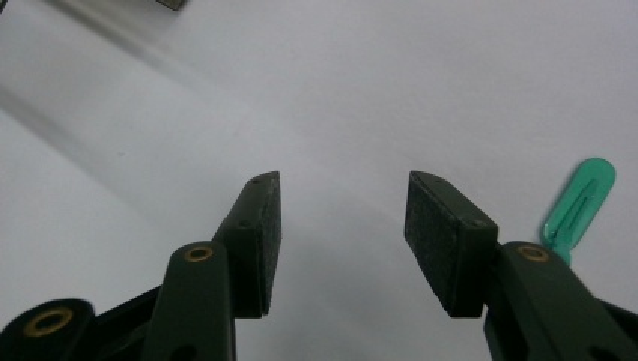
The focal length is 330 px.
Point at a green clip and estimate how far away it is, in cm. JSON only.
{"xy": [578, 209], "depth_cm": 14.2}
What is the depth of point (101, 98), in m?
0.188
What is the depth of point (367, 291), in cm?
15.2
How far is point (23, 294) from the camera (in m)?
0.178
